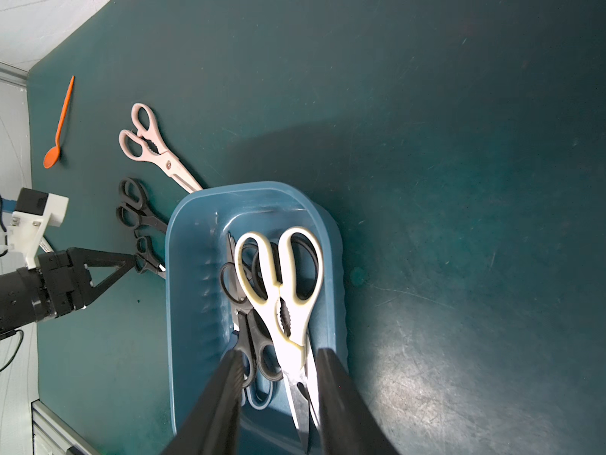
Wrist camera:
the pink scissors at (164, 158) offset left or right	139 millimeters left
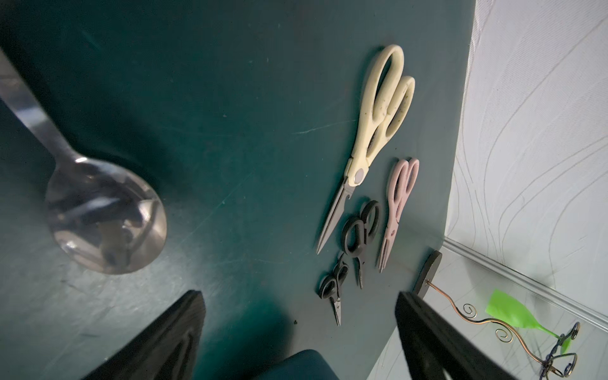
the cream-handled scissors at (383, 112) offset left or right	77 millimeters right
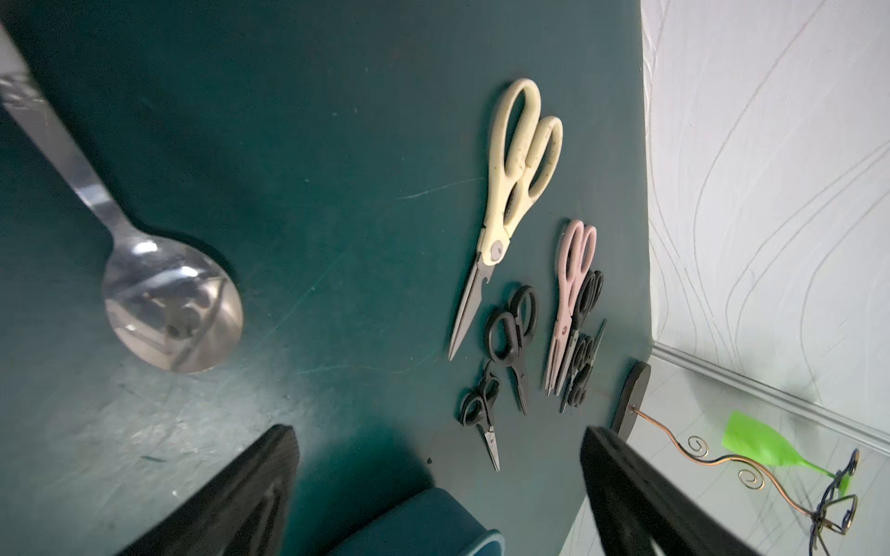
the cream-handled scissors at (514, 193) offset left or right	56 millimeters right
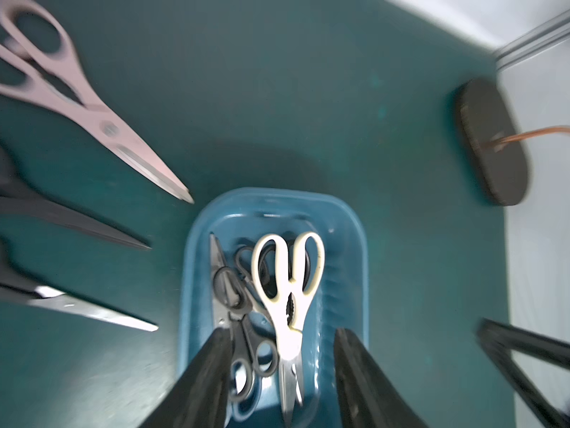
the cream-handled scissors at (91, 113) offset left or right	161 millimeters left
